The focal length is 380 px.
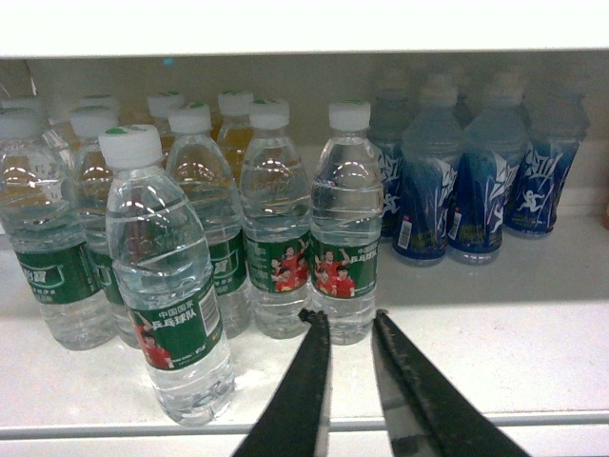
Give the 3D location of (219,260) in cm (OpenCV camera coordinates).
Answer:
(-8.2, 2.1, 33.1)

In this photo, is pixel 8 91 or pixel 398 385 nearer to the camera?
pixel 398 385

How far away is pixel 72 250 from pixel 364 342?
0.28 metres

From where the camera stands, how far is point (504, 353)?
0.36 metres

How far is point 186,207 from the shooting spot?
0.805 ft

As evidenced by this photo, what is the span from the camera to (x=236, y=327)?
38.3 cm

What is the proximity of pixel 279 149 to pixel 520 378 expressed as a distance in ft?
0.95

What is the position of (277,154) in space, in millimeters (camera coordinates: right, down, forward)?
(-29, -65, 303)

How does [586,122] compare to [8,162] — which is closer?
[8,162]

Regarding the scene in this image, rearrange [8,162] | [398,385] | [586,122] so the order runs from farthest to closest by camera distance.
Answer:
1. [586,122]
2. [8,162]
3. [398,385]

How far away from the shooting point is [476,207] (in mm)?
458

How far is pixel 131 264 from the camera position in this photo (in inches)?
8.95

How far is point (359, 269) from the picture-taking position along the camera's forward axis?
1.074 feet

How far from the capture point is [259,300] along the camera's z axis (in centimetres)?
36.2

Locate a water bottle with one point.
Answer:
[344, 224]

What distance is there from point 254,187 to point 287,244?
56 millimetres

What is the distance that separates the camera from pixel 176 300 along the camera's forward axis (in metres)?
0.24

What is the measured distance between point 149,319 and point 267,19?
0.18m
